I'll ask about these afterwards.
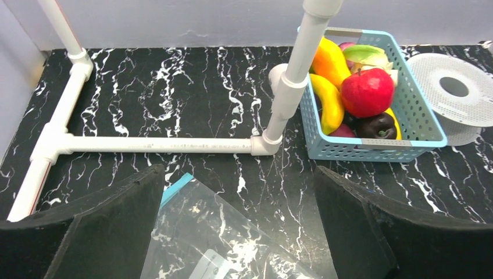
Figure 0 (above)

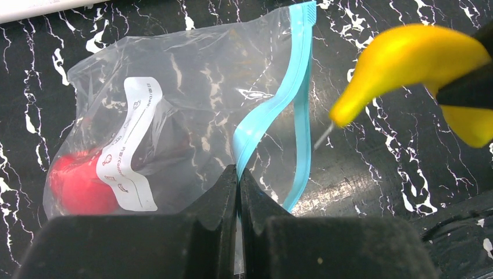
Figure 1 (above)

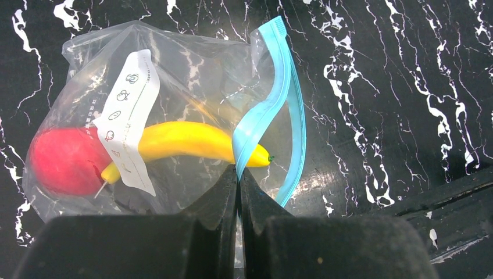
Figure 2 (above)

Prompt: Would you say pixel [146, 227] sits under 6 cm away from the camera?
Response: Yes

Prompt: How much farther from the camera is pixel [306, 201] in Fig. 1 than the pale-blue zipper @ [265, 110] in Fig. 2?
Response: 18.2 cm

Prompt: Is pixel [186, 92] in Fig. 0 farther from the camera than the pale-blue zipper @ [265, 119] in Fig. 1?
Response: Yes

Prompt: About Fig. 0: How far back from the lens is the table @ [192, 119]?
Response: ~47.9 cm

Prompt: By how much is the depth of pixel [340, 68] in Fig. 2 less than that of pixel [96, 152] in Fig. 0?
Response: 6.9 cm

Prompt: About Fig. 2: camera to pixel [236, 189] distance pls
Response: ~11.9 cm

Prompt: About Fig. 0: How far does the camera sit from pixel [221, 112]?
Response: ~49.5 cm

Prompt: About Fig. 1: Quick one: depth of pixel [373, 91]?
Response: ~14.0 cm

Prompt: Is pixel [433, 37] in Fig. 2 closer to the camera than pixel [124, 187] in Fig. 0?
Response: No

